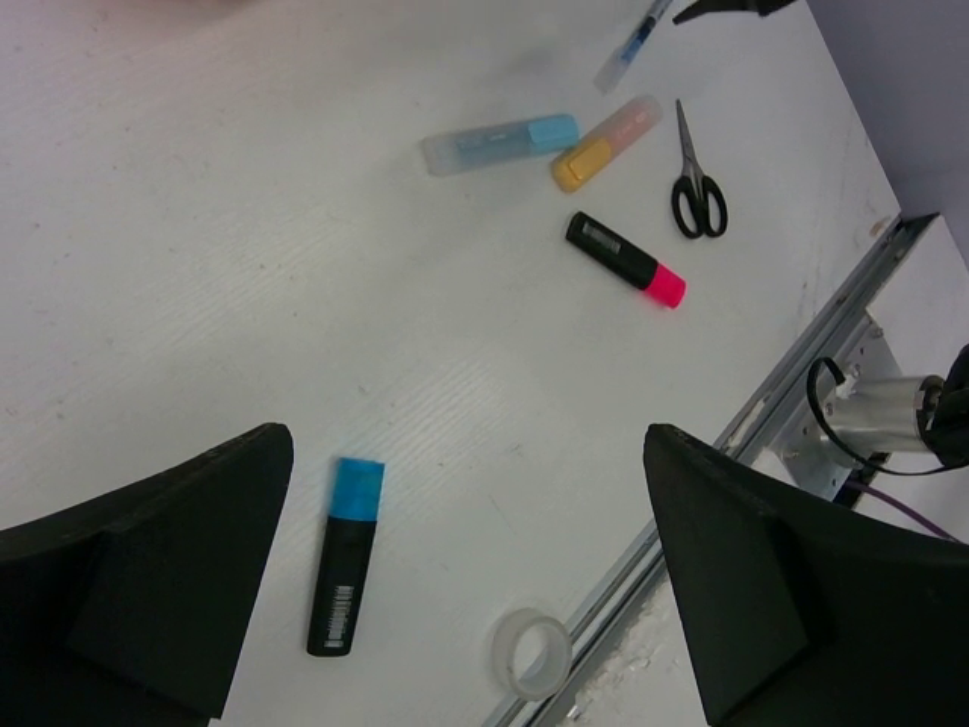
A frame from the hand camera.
Is a rightward sweep from the image centre the one that risks meeting the pink cap seen at (665, 287)? -> Yes
After releasing the blue cap seen at (358, 491), which way in the camera image should the wrist move to get to the pink cap seen at (665, 287), left or right? -> Right
Which has less clearance from the photo's bottom edge, the blue cap seen at (358, 491) or the pink cap seen at (665, 287)? -> The blue cap
